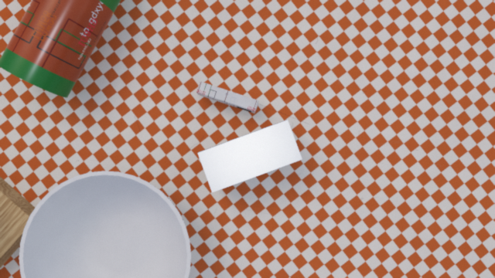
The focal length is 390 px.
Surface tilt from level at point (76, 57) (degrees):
70
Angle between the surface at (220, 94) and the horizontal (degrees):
1
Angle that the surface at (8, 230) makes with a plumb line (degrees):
90
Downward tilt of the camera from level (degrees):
89
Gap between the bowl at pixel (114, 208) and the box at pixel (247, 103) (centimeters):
8.6
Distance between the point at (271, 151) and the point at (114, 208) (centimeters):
15.1
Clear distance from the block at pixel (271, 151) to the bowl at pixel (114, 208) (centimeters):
3.0
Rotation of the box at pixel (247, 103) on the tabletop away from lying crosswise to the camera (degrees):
18
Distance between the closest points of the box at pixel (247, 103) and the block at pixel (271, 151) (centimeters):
1.6
